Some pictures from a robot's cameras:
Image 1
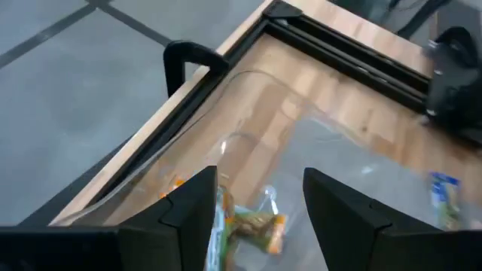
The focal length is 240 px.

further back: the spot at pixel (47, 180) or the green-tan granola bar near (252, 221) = the spot at pixel (47, 180)
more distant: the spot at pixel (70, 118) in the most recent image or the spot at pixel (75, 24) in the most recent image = the spot at pixel (75, 24) in the most recent image
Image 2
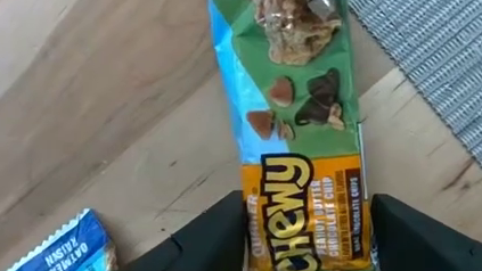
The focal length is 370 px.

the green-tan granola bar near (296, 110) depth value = 88 millimetres
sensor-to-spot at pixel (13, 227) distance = 110 millimetres
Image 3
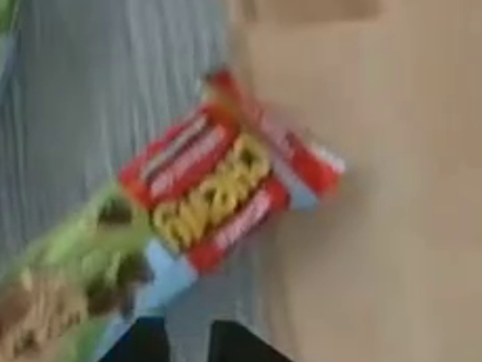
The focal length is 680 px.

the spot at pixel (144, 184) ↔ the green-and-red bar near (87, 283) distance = 27 millimetres
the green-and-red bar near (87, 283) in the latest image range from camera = 147 millimetres
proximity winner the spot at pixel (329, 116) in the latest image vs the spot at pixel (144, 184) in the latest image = the spot at pixel (144, 184) in the latest image
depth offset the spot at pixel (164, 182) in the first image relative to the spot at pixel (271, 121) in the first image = -68 millimetres
